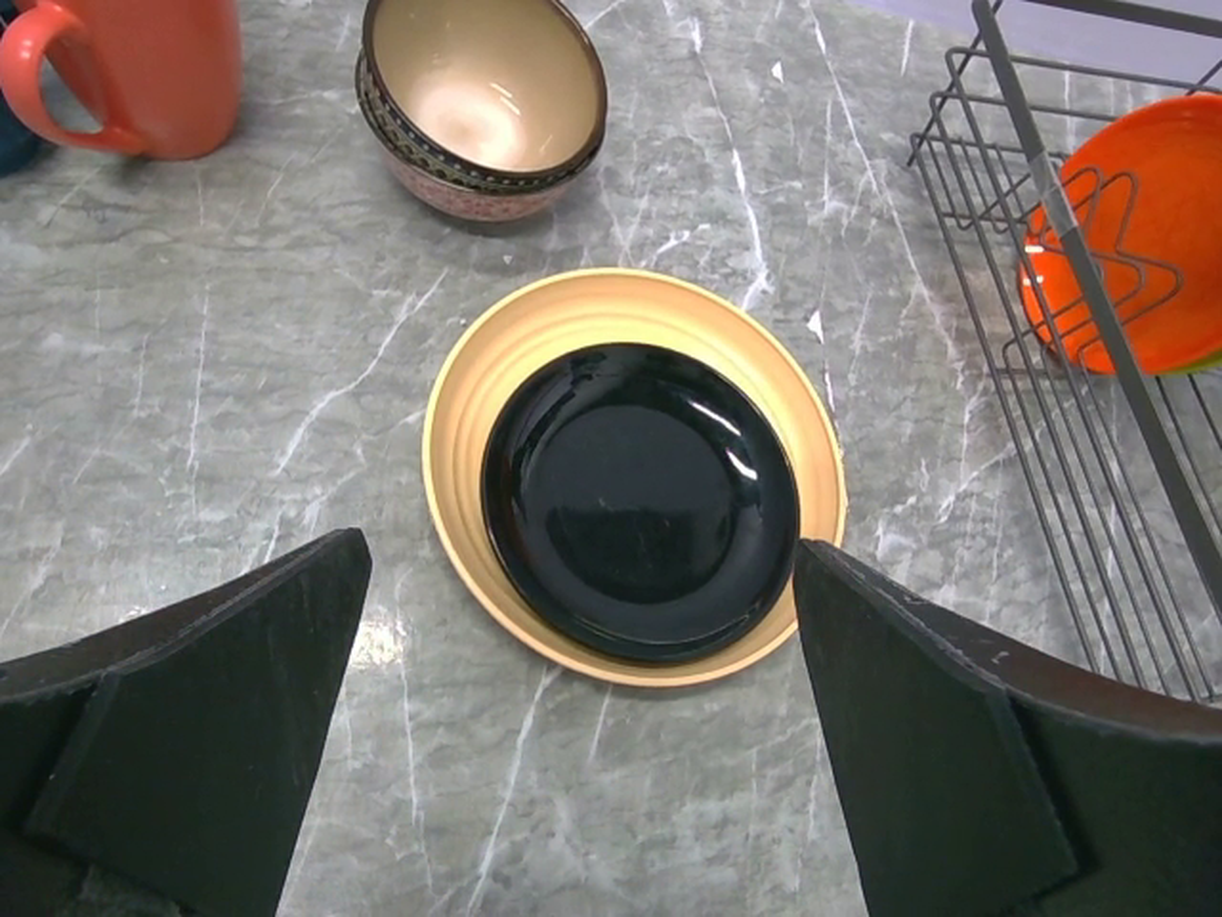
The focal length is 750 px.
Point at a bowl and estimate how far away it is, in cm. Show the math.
Pixel: (482, 119)
Edges: (363, 109), (606, 109)
Size in pixels = 606 - 363 = 243 px
True size ≈ 11.1 cm
Depth = focal length * true size / size in pixels = 750 * 11.1 / 243 = 34.3 cm
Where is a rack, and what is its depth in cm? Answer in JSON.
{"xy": [1117, 453], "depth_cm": 46.1}
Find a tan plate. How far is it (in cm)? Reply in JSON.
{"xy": [562, 314], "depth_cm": 36.6}
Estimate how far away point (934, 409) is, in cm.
43.2
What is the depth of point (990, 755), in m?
0.073
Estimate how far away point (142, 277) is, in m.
0.331
